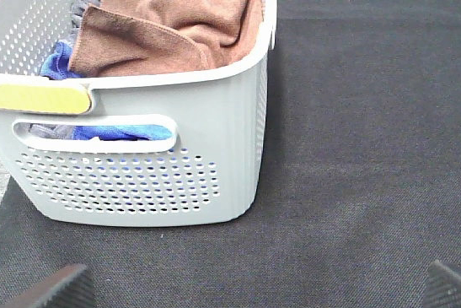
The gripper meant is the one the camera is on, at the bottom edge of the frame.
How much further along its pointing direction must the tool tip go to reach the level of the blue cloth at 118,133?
294 mm.
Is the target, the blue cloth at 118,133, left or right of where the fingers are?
Left.
